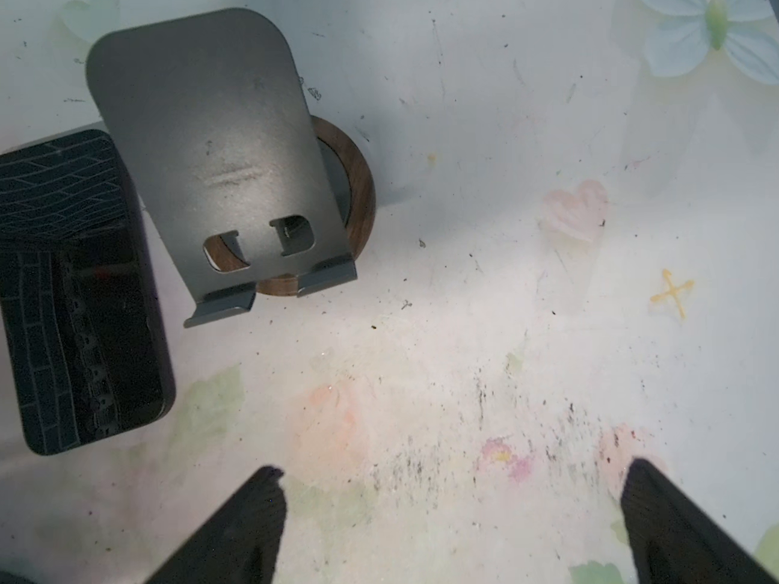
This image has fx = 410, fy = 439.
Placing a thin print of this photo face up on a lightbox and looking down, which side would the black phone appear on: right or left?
left
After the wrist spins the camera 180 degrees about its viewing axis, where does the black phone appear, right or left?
right
